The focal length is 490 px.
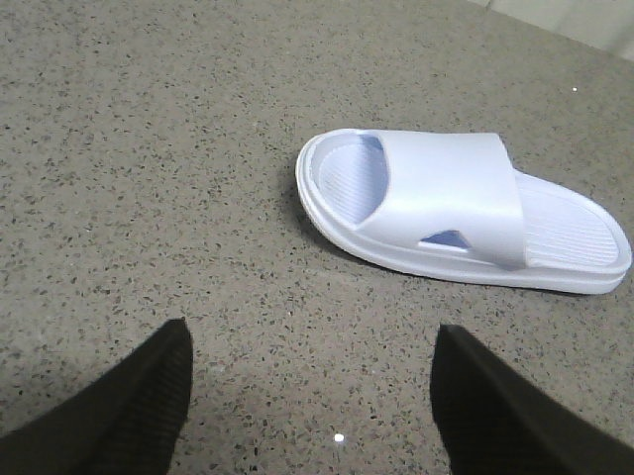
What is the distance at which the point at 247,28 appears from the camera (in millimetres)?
378

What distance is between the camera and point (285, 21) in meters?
0.400

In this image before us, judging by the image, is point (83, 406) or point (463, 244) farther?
point (463, 244)

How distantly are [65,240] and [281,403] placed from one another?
0.419 feet

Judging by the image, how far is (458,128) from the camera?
1.305 feet

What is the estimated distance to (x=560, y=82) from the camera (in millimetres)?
505

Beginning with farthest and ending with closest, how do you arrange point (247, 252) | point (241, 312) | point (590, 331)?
point (590, 331)
point (247, 252)
point (241, 312)

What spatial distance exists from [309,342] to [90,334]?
0.101 metres

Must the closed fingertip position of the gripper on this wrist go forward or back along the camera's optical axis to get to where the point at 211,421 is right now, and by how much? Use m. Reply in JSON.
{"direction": "forward", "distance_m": 0.095}

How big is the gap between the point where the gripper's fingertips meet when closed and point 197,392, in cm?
12.1

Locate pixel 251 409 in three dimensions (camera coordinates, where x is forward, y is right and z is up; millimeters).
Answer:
(220, -30, -86)

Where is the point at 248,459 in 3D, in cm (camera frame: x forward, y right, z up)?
(20.8, -2.9, -10.2)

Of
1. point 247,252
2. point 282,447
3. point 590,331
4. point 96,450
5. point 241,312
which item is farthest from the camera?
point 590,331

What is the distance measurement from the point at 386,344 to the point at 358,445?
0.178 ft

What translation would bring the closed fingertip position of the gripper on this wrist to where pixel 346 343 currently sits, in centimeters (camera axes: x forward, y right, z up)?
(13.7, 1.5, -3.2)

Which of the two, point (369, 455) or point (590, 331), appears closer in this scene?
point (369, 455)

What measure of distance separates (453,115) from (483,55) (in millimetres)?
117

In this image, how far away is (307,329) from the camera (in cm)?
25.1

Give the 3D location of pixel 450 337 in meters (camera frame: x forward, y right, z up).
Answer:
(0.105, 0.028, -0.026)

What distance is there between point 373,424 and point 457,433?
0.146 metres

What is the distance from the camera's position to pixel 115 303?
22.6 cm

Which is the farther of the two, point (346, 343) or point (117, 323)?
point (346, 343)

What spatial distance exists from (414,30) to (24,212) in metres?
0.370

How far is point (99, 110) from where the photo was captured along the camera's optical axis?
0.935ft

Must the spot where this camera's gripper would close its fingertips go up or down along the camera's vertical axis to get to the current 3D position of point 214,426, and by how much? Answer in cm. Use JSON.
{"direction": "down", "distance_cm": 5.6}

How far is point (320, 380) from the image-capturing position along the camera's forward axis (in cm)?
23.8

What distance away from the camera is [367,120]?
0.365m
